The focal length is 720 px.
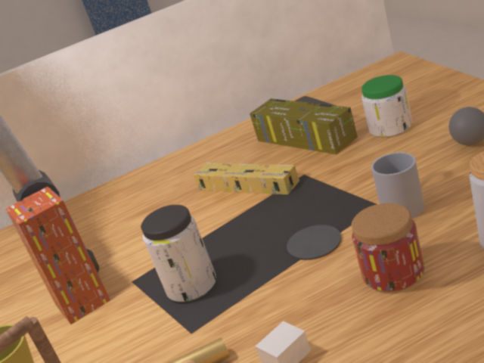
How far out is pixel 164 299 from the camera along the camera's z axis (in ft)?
3.65

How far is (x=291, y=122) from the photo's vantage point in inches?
55.07

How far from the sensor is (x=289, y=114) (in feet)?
4.64

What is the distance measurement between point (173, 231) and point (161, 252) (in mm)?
37

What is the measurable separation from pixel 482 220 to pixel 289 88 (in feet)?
2.67

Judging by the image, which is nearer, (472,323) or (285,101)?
(472,323)

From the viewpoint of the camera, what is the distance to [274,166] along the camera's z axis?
1310 millimetres

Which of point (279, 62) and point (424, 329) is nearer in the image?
point (424, 329)

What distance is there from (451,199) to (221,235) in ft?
1.26

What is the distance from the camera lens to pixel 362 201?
3.909 ft

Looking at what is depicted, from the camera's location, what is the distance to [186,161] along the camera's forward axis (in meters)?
1.52

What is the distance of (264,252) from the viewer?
1144 mm

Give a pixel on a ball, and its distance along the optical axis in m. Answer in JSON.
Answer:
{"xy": [467, 125], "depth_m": 1.207}

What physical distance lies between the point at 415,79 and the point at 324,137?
321 millimetres

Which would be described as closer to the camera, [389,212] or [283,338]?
[283,338]

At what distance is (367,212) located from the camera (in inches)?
38.84

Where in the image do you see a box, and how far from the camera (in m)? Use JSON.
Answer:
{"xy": [305, 125], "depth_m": 1.374}

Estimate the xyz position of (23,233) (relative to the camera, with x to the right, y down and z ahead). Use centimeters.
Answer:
(-31.7, 7.5, 104.5)

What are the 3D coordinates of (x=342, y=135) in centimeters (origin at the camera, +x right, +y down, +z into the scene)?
(19.1, -8.6, 136.0)
